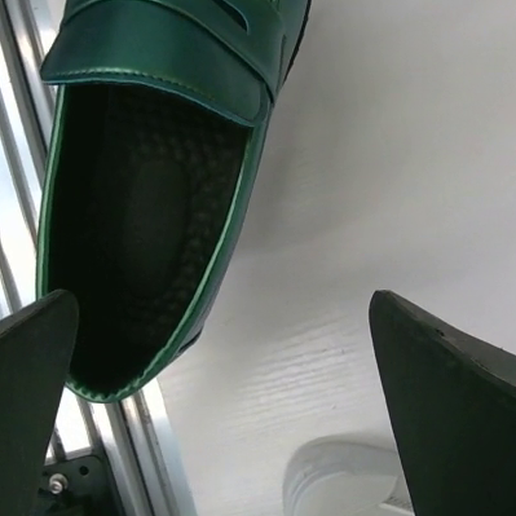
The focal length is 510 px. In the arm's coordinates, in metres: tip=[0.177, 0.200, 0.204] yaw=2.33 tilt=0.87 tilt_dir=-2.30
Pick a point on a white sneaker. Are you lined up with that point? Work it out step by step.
White sneaker: pixel (345, 492)
Where the gripper would land, going straight down: (251, 259)
Offset right in the image ≈ 0.059 m
Offset up in the image ≈ -0.132 m
Image right, in the arm's axes = (cos(yaw), sin(yaw)) = (cos(2.33), sin(2.33)) = (-0.688, 0.725)
Image up, in the arm's axes = (-sin(yaw), cos(yaw)) = (-0.725, -0.688)
Move = offset right · image right + offset up · image up = 0.059 · (-0.688, 0.725) + (-0.132) · (-0.725, -0.688) = (0.055, 0.134) m
Goal = tip + move = (0.177, 0.200) + (0.055, 0.134) = (0.232, 0.334) m
Distance to move = √(0.055² + 0.134²) = 0.145 m
Lined up (within 0.02 m)? 0.145 ≥ 0.02, so no
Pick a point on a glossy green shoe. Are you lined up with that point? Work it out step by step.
Glossy green shoe: pixel (171, 58)
Where the gripper would land, going straight down: (251, 259)
Offset right in the image ≈ -0.020 m
Offset up in the image ≈ 0.078 m
Image right, in the arm's axes = (cos(yaw), sin(yaw)) = (cos(2.33), sin(2.33)) = (-0.688, 0.725)
Image up, in the arm's axes = (-sin(yaw), cos(yaw)) = (-0.725, -0.688)
Move = offset right · image right + offset up · image up = -0.020 · (-0.688, 0.725) + 0.078 · (-0.725, -0.688) = (-0.043, -0.068) m
Goal = tip + move = (0.177, 0.200) + (-0.043, -0.068) = (0.134, 0.132) m
Distance to move = √((-0.043)² + (-0.068)²) = 0.080 m
Lined up (within 0.02 m)? 0.080 ≥ 0.02, so no
